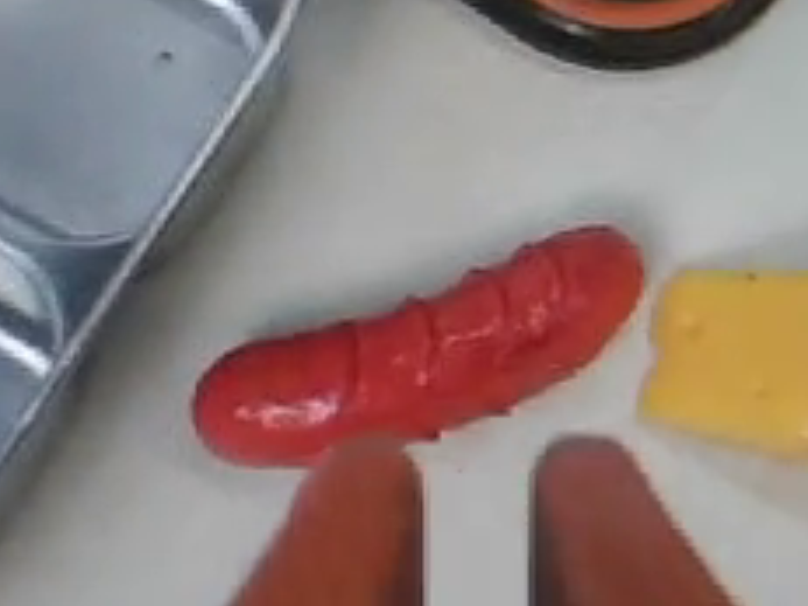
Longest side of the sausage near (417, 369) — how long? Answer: around 9.3 cm
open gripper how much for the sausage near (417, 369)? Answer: around 2.6 cm
